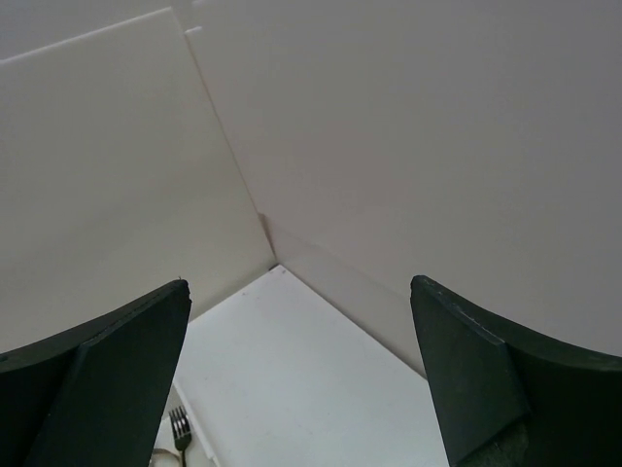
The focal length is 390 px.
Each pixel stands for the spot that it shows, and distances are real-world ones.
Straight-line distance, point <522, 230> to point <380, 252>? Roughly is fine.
22 centimeters
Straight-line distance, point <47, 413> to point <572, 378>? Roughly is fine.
9 centimeters
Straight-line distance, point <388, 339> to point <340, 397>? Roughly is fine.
12 centimeters
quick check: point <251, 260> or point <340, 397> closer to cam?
point <340, 397>
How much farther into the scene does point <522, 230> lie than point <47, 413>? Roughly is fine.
24 centimeters
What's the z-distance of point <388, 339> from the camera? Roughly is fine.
63 centimeters
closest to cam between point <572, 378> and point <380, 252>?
point <572, 378>
